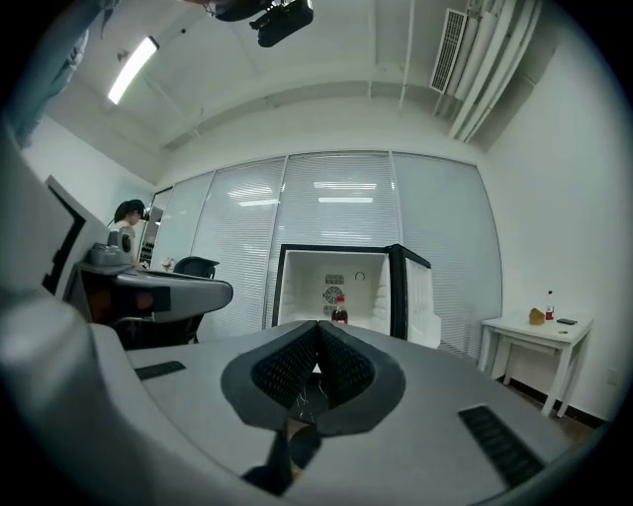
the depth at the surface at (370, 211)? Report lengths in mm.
The camera is 1189 millimeters from the surface at (370, 211).
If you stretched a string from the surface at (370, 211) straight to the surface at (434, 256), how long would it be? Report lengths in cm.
I'd say 64.1 centimeters.
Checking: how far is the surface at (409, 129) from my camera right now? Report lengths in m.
That's 1.278 meters.
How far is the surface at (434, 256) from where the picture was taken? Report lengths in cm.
The surface at (434, 256) sits about 102.2 centimeters away.
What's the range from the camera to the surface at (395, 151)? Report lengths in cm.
It's about 125.4 centimeters away.
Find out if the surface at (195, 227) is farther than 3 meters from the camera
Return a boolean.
false
